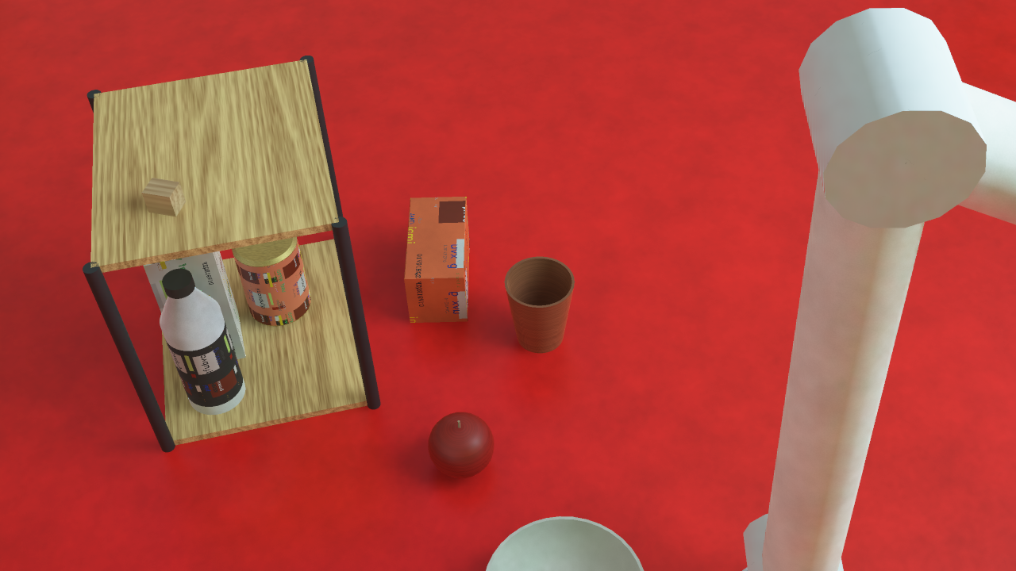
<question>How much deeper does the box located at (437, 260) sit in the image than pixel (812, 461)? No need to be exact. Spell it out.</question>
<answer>Four hundred ninety millimetres.</answer>
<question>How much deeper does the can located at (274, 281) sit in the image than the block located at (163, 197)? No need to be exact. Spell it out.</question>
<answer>Two hundred twenty-five millimetres.</answer>
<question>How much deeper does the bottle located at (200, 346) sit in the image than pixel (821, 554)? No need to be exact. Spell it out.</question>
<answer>Two hundred fifty-seven millimetres.</answer>
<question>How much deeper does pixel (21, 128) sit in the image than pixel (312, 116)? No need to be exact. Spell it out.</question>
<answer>Four hundred fifty-four millimetres.</answer>
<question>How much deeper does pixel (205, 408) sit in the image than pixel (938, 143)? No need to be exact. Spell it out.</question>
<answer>Six hundred sixty-seven millimetres.</answer>
